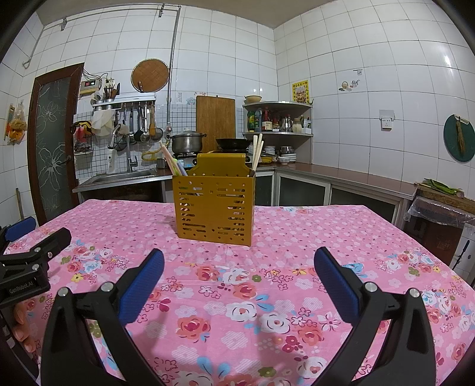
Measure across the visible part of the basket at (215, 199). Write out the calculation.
Actual span ≈ 15.3 cm
Opposite edges: (173, 196), (254, 200)
Span in the image = √((254 - 173)² + (200 - 196)²) = 81 px
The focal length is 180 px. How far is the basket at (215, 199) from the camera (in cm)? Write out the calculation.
Depth = focal length · actual span / span in the image = 180 · 15.3 / 81 = 34.0 cm
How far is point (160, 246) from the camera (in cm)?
32.1
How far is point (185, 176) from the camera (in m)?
0.323
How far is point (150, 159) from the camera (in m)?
1.467
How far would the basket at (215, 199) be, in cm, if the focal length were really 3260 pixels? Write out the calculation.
Depth = focal length · actual span / span in the image = 3260 · 15.3 / 81 = 615.8 cm
